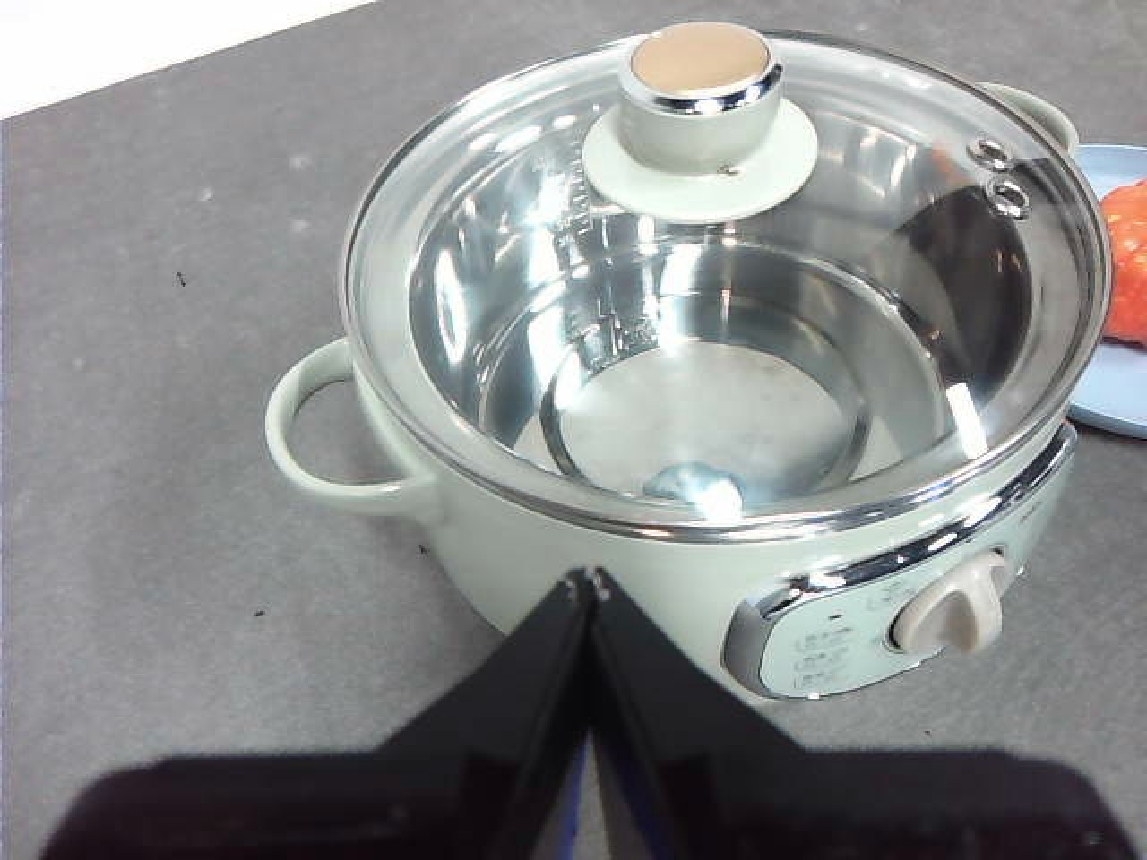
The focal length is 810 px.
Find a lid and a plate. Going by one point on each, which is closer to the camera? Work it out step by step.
Lid: pixel (821, 348), depth ≈ 33.9 cm
Plate: pixel (1108, 398), depth ≈ 37.6 cm
Depths: 33.9 < 37.6
Closer to the camera: lid
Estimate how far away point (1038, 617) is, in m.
0.32
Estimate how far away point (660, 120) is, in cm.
21.5
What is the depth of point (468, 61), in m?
0.61
